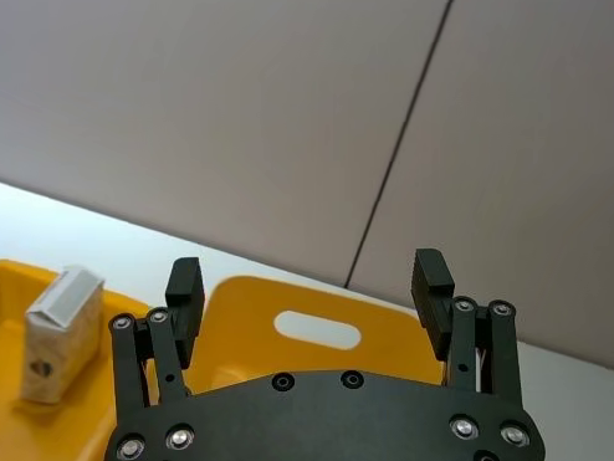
What depth would a depth sensor at the camera report for the spot at (x=502, y=76)?
A: 17.7 inches B: 38.0 inches C: 81.8 inches
A
What distance is the spot at (x=496, y=272) from the camera at?
A: 65.6 inches B: 46.3 inches C: 32.6 inches D: 23.0 inches
D
What's the distance to the spot at (x=137, y=168) from the camera position?
A: 23.9 inches B: 13.8 inches C: 7.9 inches
A
Depth estimate for the spot at (x=594, y=40), please.
A: 16.3 inches B: 7.8 inches
A
Q: distance between the spot at (x=496, y=272) and the spot at (x=73, y=172)?
A: 21.6 inches B: 40.2 inches C: 11.6 inches
A
